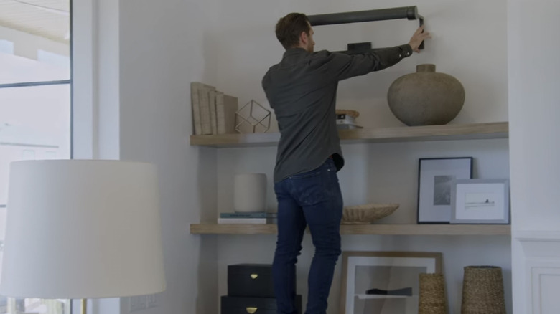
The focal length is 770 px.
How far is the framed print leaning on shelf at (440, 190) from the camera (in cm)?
401.6
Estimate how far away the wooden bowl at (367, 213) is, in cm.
387.3
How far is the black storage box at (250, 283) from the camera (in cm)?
407.0
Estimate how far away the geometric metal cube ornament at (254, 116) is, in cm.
446.1
